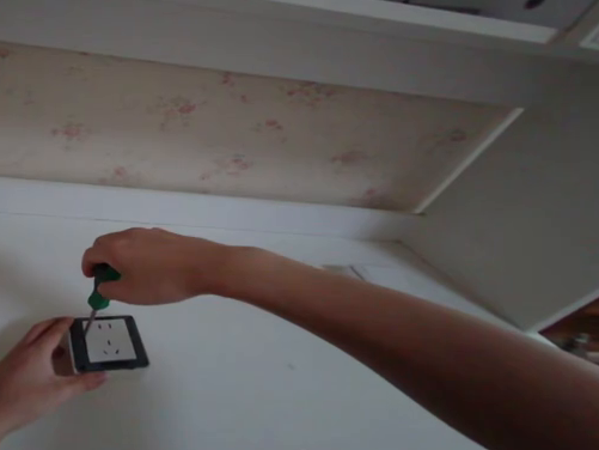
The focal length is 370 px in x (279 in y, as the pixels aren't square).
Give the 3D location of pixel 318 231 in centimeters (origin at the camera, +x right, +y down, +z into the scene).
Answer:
(3.6, 1.6, 93.5)

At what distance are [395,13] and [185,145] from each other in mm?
406

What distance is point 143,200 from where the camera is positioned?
70.1 centimetres

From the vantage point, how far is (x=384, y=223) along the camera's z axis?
1.040 metres

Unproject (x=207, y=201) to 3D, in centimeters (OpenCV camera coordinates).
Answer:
(-16.6, -5.9, 77.7)

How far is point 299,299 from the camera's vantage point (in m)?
0.257

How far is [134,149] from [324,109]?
35.3cm

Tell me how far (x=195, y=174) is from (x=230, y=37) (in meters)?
0.315

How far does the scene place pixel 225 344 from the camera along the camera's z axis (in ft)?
1.730

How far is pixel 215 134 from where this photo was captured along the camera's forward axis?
2.249ft

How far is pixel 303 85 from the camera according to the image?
0.690 m

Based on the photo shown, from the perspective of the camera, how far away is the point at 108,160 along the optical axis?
61.8cm

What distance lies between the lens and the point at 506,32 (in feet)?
1.373

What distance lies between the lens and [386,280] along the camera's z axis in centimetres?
96.5

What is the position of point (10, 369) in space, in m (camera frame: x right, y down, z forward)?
(-0.266, 0.201, 0.315)

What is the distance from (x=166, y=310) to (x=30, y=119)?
0.455 metres
